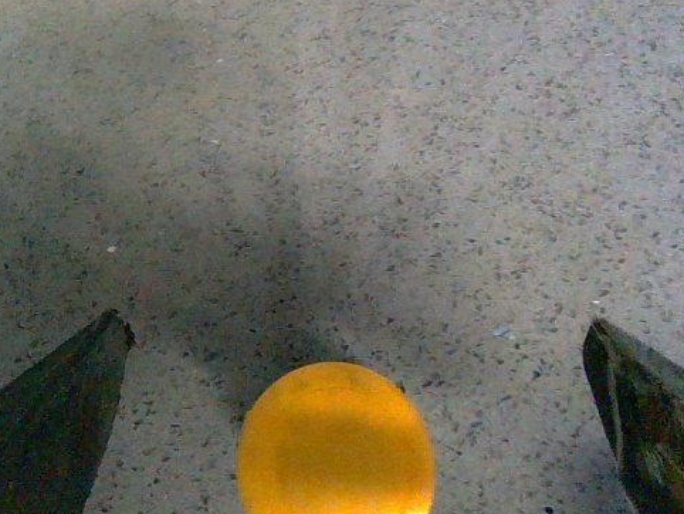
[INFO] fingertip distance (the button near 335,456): 1 in
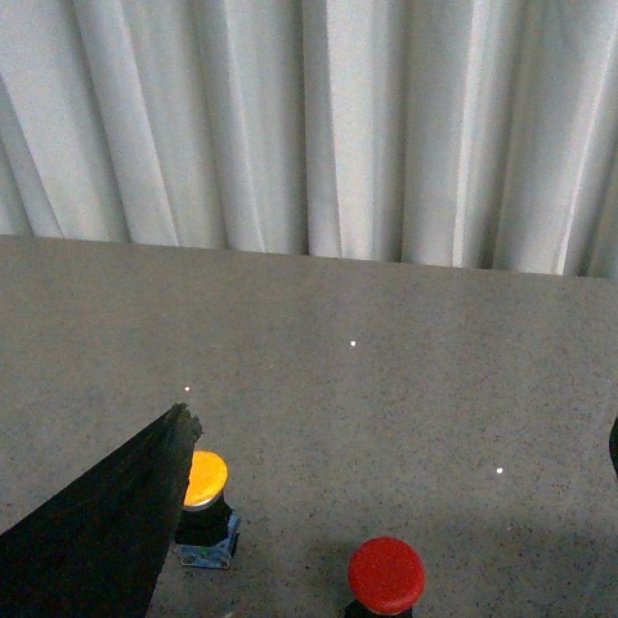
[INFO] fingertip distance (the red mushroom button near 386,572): 8 in
